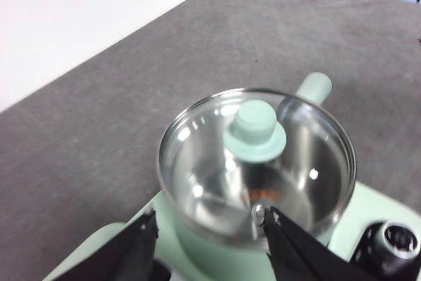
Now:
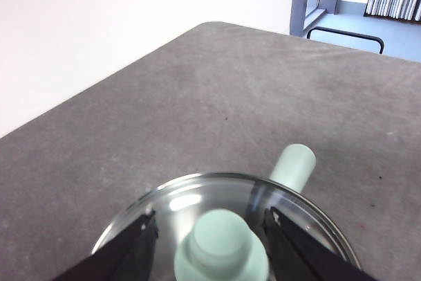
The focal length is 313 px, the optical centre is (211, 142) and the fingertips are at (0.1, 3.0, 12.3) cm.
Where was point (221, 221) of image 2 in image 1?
[257, 106]
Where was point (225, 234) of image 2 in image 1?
[260, 113]
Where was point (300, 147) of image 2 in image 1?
[320, 75]
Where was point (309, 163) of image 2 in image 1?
[326, 87]
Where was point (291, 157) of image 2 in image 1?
[311, 82]
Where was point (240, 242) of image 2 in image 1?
[269, 118]
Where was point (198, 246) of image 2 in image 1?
[241, 119]
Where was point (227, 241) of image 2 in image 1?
[261, 116]
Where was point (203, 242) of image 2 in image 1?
[245, 116]
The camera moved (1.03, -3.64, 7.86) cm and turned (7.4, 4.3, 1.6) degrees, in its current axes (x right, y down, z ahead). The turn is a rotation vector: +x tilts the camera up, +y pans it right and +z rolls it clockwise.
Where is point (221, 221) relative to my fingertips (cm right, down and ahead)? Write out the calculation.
In image 1: (257, 106)
Lens distortion: small
Without the rotation = (257, 106) rotated by (-7.4, -4.3, -1.6) degrees = (233, 146)
Shift in y = 146 - 221 = -75 px
Pixels from centre = 146 - 142 = 4 px
Depth = (focal length * move down - pixels from centre * move ahead) / shift = (313 * (-3.64) - 4 * 7.86) / (-75) = (-1139.32 - 31.44) / (-75) = -1170.76 / (-75) = 15.6 cm
Right of the camera = (x - centre x) * depth / focal length = (221 - 211) * 15.6 / 313 = 0.5 cm
Down from the camera = (y - centre y) * depth / focal length = (221 - 142) * 15.6 / 313 = 3.9 cm
Offset = (right, down, depth) - fingertips = (0.5, 3.9, 15.6) - (0.1, 3.0, 12.3) = (0.4, 0.9, 3.3) cm
Between the fingers? no
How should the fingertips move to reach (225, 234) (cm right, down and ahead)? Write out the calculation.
In image 1: (260, 113)
Lens distortion: small
Without the rotation = (260, 113) rotated by (-7.4, -4.3, -1.6) degrees = (236, 153)
Shift in y = 153 - 234 = -81 px
Pixels from centre = 153 - 142 = 11 px
Depth = (focal length * move down - pixels from centre * move ahead) / shift = (313 * (-3.64) - 11 * 7.86) / (-81) = (-1139.32 - 86.46) / (-81) = -1225.78 / (-81) = 15.1 cm
Right of the camera = (x - centre x) * depth / focal length = (225 - 211) * 15.1 / 313 = 0.7 cm
Down from the camera = (y - centre y) * depth / focal length = (234 - 142) * 15.1 / 313 = 4.4 cm
Offset = (right, down, depth) - fingertips = (0.7, 4.4, 15.1) - (0.1, 3.0, 12.3) = (0.6, 1.4, 2.8) cm
Between the fingers? no
